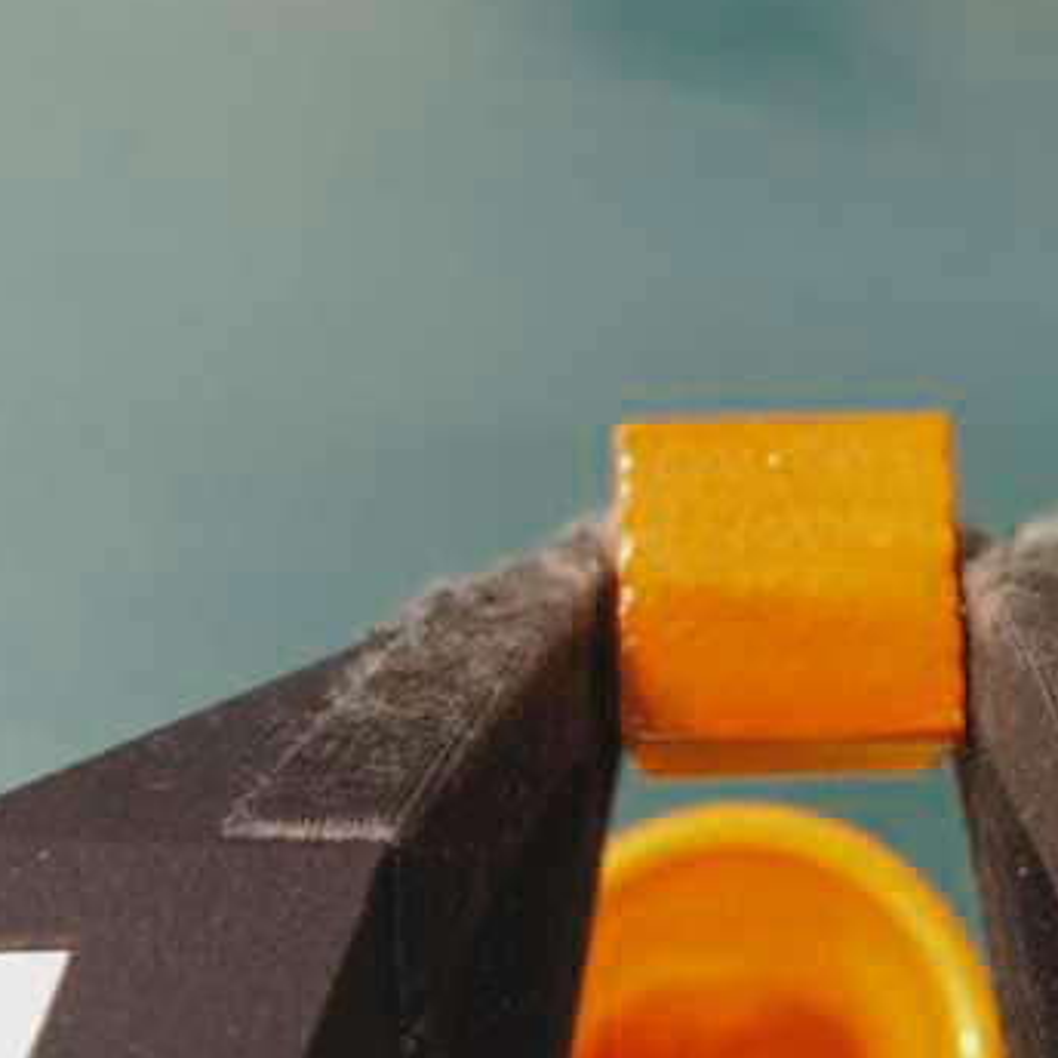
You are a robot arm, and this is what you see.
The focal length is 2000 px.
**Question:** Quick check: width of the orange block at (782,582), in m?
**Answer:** Approximately 0.026 m.

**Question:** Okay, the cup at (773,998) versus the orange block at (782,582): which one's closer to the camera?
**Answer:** The orange block is closest.

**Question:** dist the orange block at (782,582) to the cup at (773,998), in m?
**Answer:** That's roughly 0.148 m.

